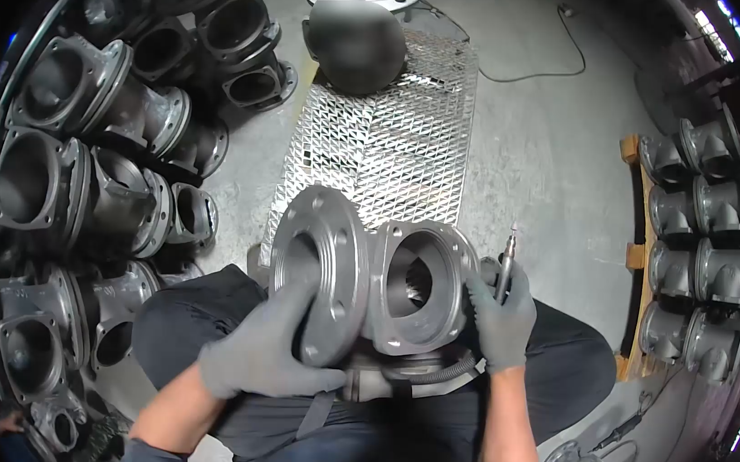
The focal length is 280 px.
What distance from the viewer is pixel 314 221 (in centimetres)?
30.6

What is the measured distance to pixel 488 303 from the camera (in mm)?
327

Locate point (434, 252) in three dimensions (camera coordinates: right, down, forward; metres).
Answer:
(0.089, 0.029, 0.376)

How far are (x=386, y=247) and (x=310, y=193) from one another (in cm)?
11.7

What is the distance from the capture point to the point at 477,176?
30.82 inches

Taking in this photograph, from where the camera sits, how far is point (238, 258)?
769 mm

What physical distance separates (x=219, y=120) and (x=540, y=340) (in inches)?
41.02

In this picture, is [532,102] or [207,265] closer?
[207,265]

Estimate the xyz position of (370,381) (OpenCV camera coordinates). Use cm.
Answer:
(0.0, 45.0, 74.4)

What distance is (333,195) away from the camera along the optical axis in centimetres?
29.0

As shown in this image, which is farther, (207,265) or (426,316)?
(207,265)

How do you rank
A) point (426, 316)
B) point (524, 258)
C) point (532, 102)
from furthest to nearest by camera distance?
1. point (532, 102)
2. point (524, 258)
3. point (426, 316)

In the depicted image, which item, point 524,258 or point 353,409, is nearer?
point 353,409

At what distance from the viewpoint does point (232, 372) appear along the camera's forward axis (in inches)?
8.93

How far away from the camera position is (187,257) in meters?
0.79

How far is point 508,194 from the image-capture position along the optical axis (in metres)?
0.78

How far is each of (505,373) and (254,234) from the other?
0.73 m

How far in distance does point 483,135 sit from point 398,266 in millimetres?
573

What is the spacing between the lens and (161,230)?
51.8 centimetres

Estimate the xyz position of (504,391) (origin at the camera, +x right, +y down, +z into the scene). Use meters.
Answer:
(0.171, 0.203, 0.280)

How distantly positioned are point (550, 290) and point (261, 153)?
3.275 ft

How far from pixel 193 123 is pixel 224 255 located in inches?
16.31

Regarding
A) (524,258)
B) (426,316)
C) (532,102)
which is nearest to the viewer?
(426,316)
